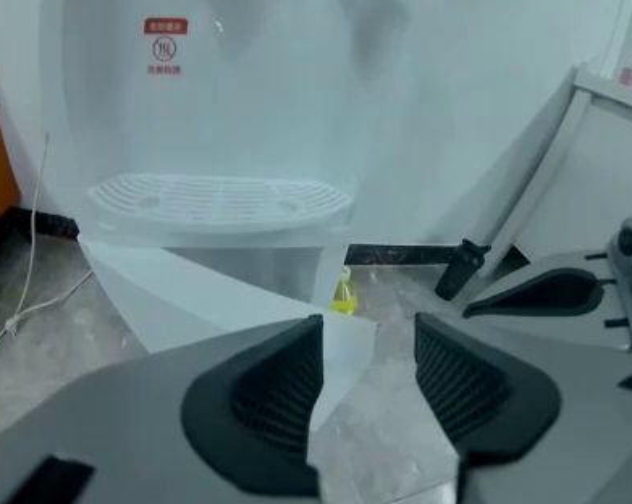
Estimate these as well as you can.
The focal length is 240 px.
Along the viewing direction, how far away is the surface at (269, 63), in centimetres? 15.4 cm
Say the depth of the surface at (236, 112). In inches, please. 7.0 in
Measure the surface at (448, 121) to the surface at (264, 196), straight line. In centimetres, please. 50.3 cm
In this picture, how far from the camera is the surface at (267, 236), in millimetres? 231 mm
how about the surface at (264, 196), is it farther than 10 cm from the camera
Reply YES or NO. YES
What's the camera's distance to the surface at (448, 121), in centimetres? 46.0 cm
